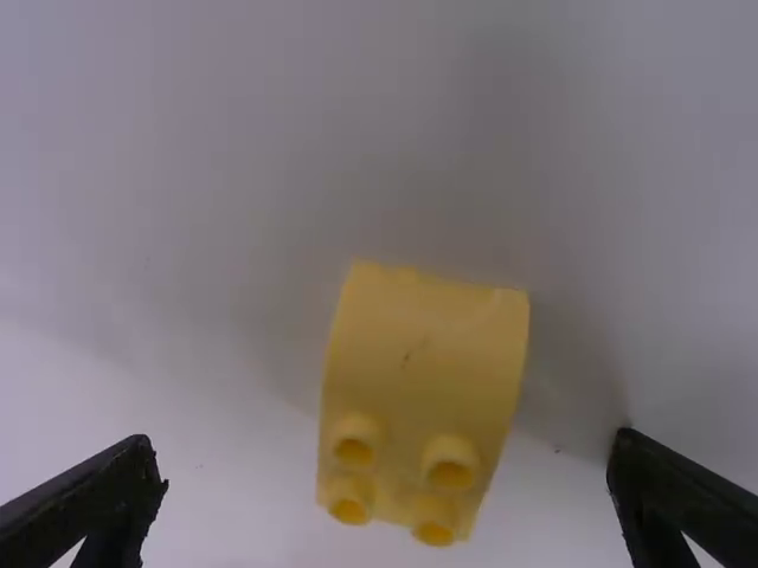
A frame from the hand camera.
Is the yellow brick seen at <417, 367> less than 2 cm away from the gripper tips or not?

no

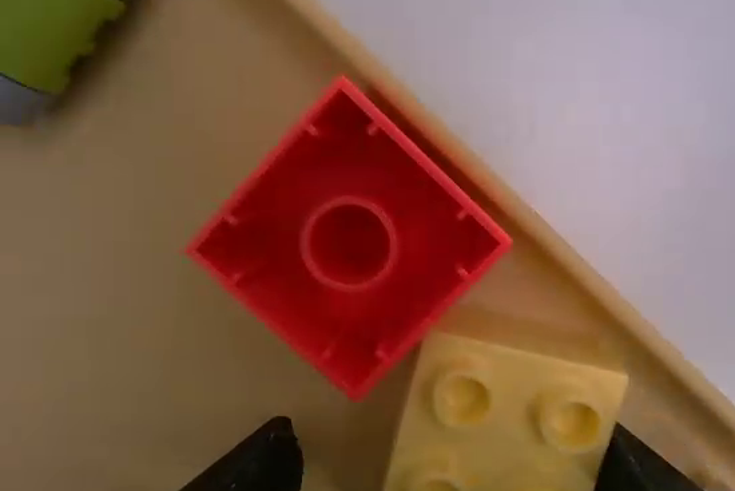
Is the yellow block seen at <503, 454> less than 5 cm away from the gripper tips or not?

yes

